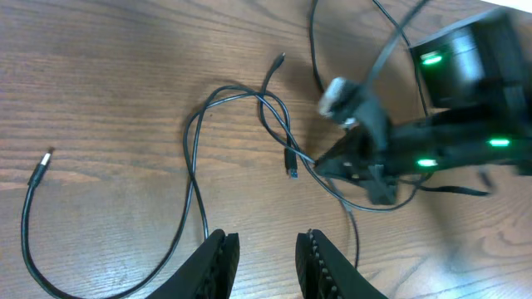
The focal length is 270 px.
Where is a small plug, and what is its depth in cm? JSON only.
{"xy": [41, 167], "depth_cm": 27.4}
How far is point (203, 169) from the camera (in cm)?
33.8
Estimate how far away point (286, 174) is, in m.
0.380
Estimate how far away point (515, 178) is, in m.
0.593
